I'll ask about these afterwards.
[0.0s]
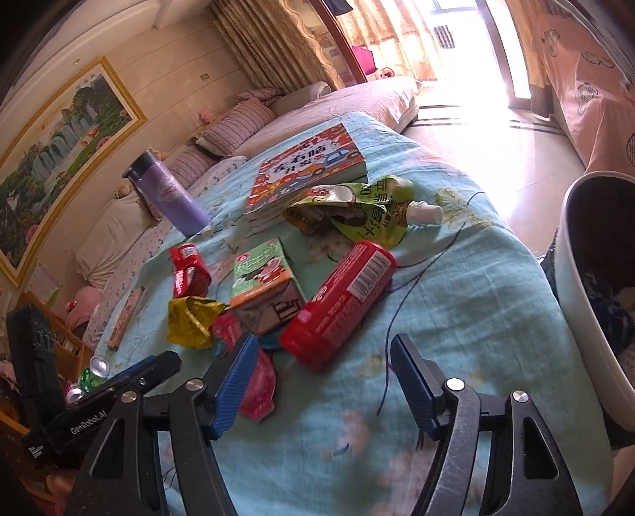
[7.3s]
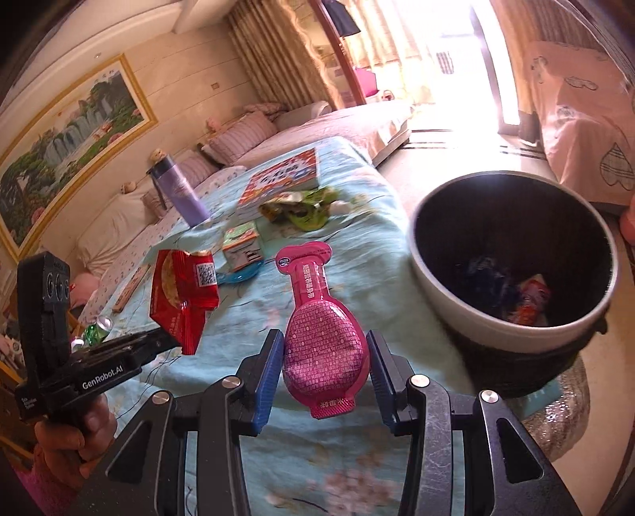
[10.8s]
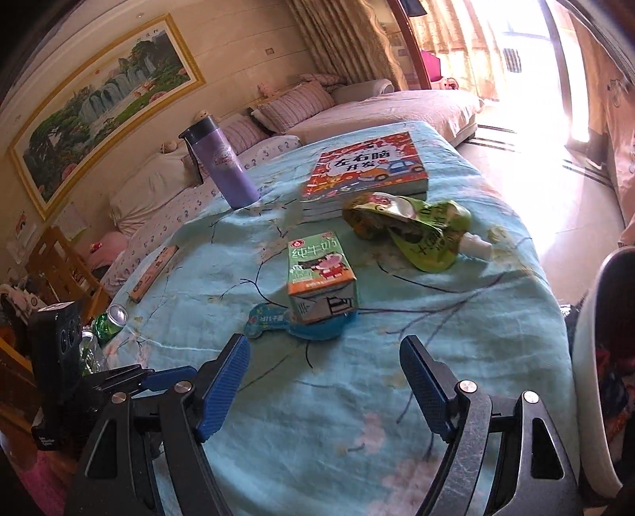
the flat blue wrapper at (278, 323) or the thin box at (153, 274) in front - the flat blue wrapper
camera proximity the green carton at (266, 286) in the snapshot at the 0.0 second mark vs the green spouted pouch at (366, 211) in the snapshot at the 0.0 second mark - the green carton
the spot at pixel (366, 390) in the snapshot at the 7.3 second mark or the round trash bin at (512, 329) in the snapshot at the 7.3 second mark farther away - the spot at pixel (366, 390) in the snapshot at the 7.3 second mark
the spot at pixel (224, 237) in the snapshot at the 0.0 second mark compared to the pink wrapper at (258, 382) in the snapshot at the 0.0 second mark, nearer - the pink wrapper at (258, 382) in the snapshot at the 0.0 second mark
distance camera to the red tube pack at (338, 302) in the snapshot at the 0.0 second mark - 0.145 m
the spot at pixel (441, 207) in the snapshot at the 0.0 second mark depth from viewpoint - 0.174 m
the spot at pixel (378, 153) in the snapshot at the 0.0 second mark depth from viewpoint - 0.290 m
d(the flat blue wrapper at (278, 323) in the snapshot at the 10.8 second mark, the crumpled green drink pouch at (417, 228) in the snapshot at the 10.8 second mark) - 0.146 m
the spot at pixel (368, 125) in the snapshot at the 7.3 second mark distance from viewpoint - 1.261 m
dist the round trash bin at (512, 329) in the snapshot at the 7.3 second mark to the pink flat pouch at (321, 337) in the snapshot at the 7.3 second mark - 0.106 m
